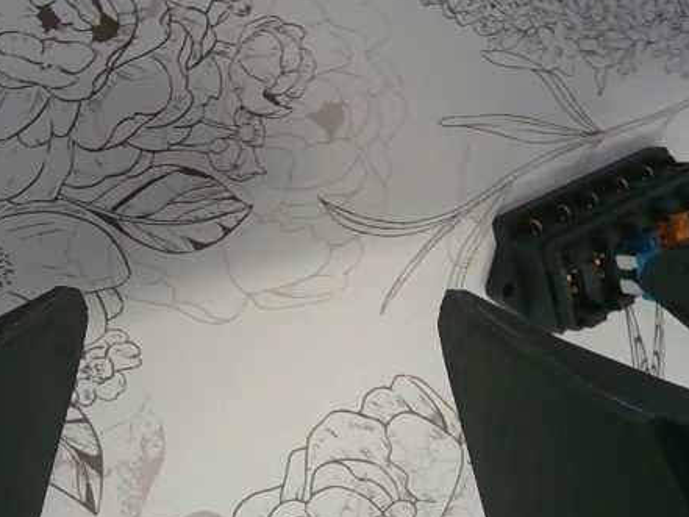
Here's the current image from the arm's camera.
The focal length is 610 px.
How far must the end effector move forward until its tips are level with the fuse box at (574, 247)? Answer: Close to 5.1 centimeters.
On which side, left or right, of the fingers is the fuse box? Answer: Right, as far as I can tell.
